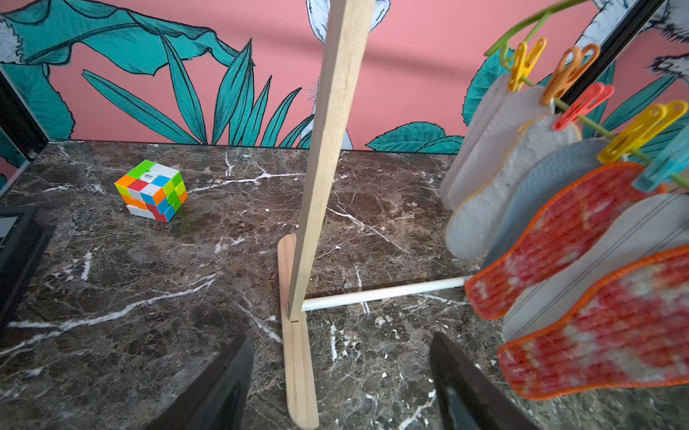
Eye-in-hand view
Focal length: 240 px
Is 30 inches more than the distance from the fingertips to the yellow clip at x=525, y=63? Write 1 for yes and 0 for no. 1
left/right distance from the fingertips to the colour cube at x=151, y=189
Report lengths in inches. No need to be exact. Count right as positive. -10
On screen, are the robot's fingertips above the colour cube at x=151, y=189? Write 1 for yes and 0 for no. 0
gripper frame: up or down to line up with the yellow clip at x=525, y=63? up
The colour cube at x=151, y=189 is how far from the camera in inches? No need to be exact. 13
